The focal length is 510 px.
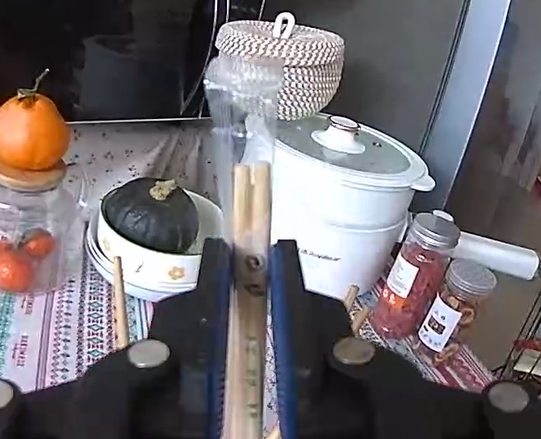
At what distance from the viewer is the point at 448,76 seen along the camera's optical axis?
73.5cm

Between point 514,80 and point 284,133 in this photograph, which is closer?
point 284,133

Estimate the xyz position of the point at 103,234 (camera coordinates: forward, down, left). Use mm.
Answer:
(518, 19, 176)

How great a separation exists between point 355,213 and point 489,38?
1.217 ft

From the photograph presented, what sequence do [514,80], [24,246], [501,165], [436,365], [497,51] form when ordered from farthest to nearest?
[501,165] → [514,80] → [497,51] → [436,365] → [24,246]

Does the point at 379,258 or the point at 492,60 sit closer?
the point at 379,258

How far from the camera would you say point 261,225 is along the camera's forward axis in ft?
0.432

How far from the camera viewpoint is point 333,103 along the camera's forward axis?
0.886 m

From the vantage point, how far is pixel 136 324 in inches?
19.63

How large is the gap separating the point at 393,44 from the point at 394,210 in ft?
1.163

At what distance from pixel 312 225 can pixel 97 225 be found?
0.780 feet

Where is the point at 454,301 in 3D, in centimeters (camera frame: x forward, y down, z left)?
(52.7, 9.6, -20.0)

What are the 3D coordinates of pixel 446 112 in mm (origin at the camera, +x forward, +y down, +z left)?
(748, -161, -277)

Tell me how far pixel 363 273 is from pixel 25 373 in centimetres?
39.7

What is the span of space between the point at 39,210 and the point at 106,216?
0.256 feet

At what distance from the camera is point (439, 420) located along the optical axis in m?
0.066

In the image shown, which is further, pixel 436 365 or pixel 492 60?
pixel 492 60

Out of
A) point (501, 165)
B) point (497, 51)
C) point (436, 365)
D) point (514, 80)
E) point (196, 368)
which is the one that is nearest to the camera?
point (196, 368)

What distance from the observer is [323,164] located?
1.756 ft

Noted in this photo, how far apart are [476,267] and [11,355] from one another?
48.9 centimetres

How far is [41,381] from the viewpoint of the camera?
39.1 cm

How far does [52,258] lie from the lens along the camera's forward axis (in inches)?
19.28

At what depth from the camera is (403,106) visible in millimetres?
797
